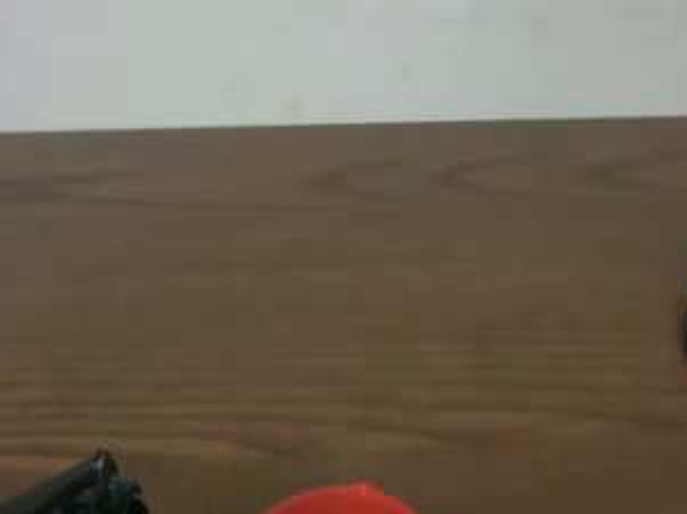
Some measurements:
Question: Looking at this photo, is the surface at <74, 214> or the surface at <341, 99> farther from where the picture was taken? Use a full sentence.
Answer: Ranking the surface at <74, 214> and the surface at <341, 99> by depth, the farther comes out as the surface at <341, 99>.

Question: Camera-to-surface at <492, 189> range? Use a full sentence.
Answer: Measured from the camera, the surface at <492, 189> is 20.1 in away.

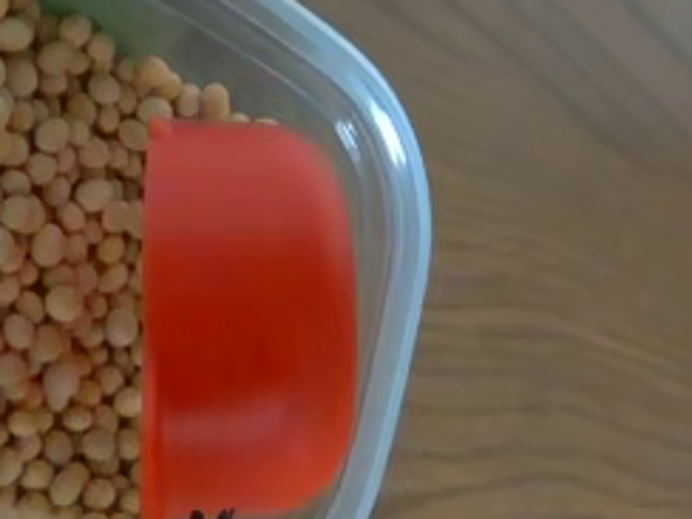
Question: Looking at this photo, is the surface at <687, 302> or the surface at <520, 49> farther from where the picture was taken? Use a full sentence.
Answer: Ranking the surface at <687, 302> and the surface at <520, 49> by depth, the farther comes out as the surface at <687, 302>.

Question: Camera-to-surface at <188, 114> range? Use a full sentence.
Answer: Measured from the camera, the surface at <188, 114> is 7.3 in away.

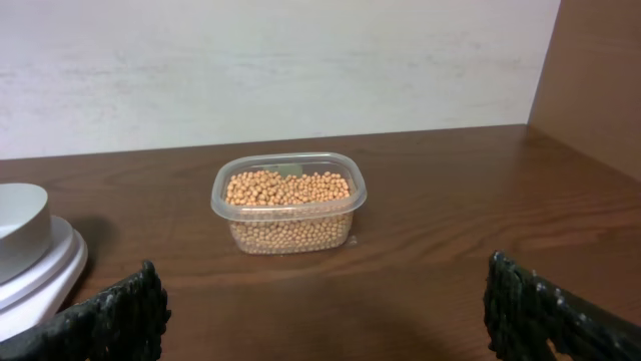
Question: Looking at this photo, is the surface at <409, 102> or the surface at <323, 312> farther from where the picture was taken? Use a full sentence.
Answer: Ranking the surface at <409, 102> and the surface at <323, 312> by depth, the farther comes out as the surface at <409, 102>.

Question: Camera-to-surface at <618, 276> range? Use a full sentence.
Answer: Measured from the camera, the surface at <618, 276> is 12.9 in away.

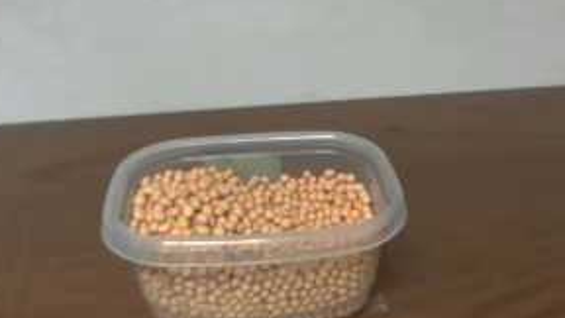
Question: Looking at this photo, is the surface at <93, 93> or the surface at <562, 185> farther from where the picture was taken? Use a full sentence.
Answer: Ranking the surface at <93, 93> and the surface at <562, 185> by depth, the farther comes out as the surface at <93, 93>.

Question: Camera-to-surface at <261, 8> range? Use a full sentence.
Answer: Measured from the camera, the surface at <261, 8> is 23.4 in away.

